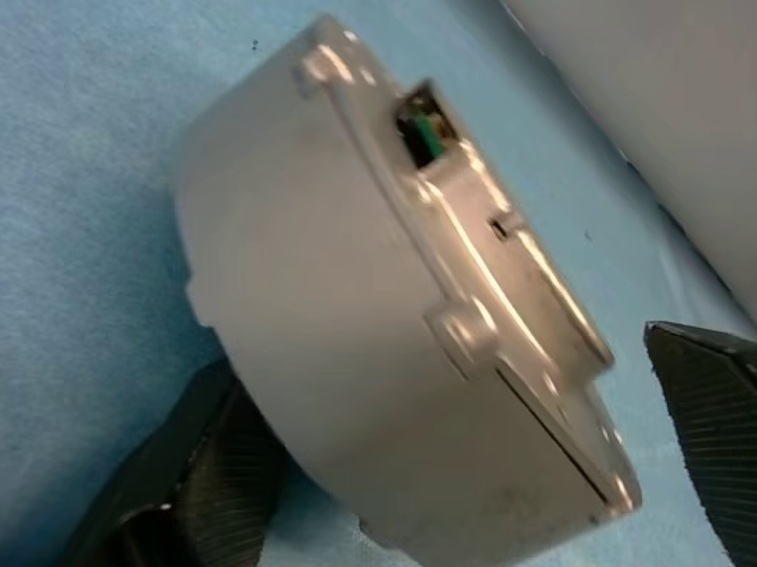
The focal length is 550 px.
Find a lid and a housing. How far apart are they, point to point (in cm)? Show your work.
Lid: pixel (529, 268), depth ≈ 7.9 cm
Housing: pixel (320, 325), depth ≈ 6.9 cm
Offset across the image ≈ 2.9 cm
Depth offset = 7.9 − 6.9 = 1.0 cm
Distance = √(offset across the image² + depth offset²) = √(2.9² + 1.0²) = 3.1 cm
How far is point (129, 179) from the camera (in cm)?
10.1
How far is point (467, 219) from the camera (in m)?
0.07
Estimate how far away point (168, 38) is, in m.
0.12
